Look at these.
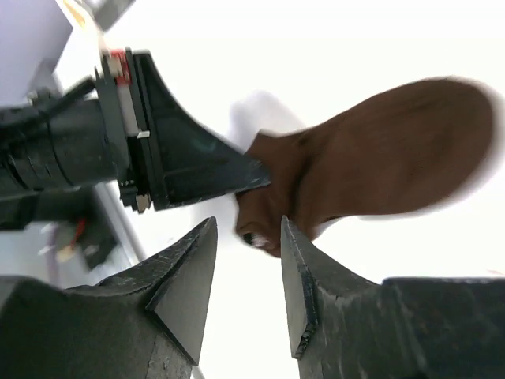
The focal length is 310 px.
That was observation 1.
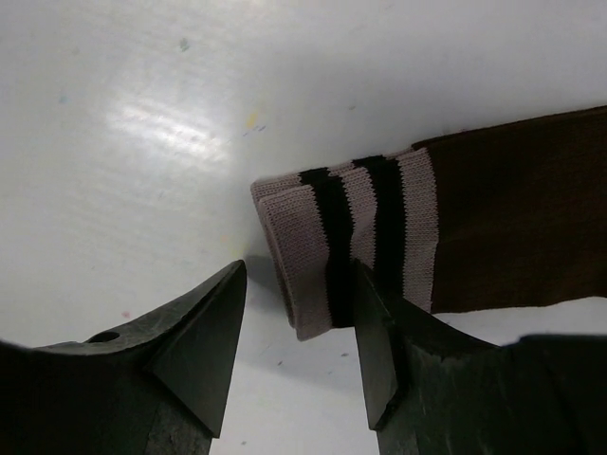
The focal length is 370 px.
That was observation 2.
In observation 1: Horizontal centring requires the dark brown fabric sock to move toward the left.
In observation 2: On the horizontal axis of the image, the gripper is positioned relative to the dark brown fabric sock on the left.
